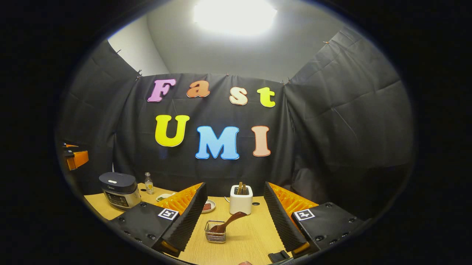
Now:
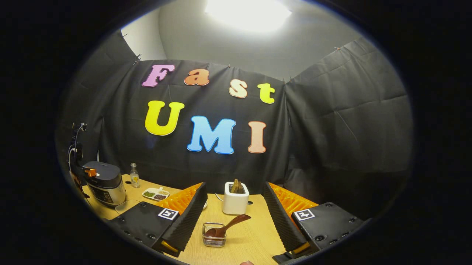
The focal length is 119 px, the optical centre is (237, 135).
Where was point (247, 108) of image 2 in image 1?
[249, 114]
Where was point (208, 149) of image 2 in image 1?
[215, 156]
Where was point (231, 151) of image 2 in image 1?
[237, 157]
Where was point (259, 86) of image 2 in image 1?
[258, 91]
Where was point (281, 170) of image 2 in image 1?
[287, 171]
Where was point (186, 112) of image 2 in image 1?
[191, 123]
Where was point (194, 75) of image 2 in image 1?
[195, 87]
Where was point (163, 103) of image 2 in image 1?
[169, 117]
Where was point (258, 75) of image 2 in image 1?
[256, 80]
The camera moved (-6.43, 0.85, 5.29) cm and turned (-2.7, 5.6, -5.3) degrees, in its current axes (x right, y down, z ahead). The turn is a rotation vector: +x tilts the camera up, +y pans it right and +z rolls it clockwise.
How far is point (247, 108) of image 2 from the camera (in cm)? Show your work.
Same point in image 1: (249, 114)
Lens distortion: small
Corrected for the turn = (249, 114) rotated by (2.7, -5.6, 5.3) degrees = (240, 109)
Disparity in x = 240 - 247 = -7 px, too small to triangulate
Depth: about 102.6 cm
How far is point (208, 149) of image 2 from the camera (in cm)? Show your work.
Same point in image 1: (215, 156)
Lens distortion: small
Corrected for the turn = (215, 156) rotated by (2.7, -5.6, 5.3) degrees = (201, 148)
Disparity in x = 201 - 208 = -7 px, too small to triangulate
Depth: about 86.8 cm
